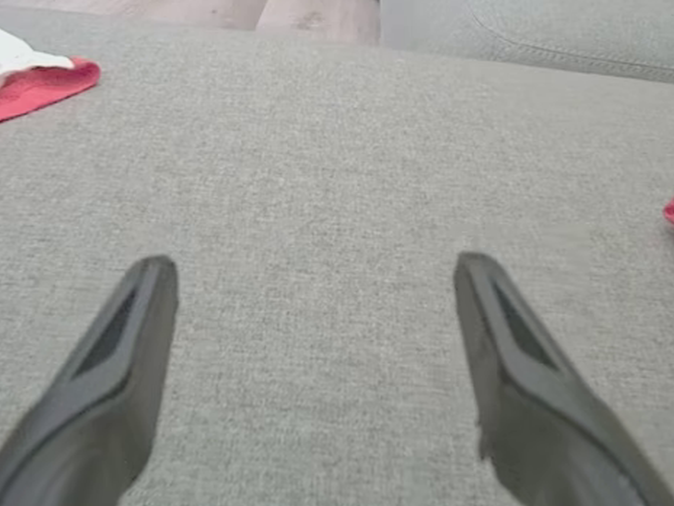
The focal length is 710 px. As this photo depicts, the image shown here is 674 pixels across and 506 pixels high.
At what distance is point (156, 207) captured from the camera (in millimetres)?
256

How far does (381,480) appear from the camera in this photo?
0.183m

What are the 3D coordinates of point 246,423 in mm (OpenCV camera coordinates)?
(-24, 45, 190)

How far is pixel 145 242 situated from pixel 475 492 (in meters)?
0.132

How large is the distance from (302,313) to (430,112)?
16.7 cm

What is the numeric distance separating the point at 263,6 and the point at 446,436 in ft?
5.247

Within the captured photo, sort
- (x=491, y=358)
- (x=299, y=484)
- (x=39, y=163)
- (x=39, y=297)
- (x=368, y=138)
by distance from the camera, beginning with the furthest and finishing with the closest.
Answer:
(x=368, y=138) > (x=39, y=163) > (x=39, y=297) > (x=299, y=484) > (x=491, y=358)

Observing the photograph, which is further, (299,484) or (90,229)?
(90,229)

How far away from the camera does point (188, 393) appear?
195mm

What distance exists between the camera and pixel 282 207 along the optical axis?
0.265 meters

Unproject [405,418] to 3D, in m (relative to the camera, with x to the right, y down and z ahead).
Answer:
(0.019, 0.045, 0.199)

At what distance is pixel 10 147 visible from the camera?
0.919ft

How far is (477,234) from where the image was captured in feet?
0.872

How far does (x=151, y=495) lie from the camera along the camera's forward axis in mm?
172

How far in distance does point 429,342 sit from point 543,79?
0.259m

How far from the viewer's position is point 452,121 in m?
0.346

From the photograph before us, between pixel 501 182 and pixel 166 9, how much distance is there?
1.407m

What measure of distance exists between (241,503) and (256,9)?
5.209 feet

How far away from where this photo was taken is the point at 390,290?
23.6cm

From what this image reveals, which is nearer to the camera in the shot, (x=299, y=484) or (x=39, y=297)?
(x=299, y=484)

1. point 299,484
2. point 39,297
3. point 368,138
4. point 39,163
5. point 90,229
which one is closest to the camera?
point 299,484

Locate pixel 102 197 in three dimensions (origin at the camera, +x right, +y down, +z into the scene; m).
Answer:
(-0.087, -0.021, 0.259)

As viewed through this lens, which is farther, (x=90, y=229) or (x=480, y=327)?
(x=90, y=229)
